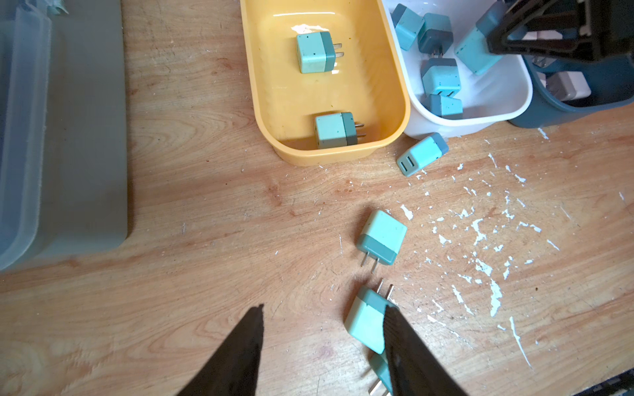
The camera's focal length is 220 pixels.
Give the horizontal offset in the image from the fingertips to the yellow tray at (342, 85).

Right 3.1 centimeters.

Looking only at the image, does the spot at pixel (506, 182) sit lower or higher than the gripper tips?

Higher.

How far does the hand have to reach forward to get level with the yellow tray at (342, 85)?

27.4 centimeters.

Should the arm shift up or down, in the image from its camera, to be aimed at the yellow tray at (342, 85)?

Up.

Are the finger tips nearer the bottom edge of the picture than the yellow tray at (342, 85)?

Yes.

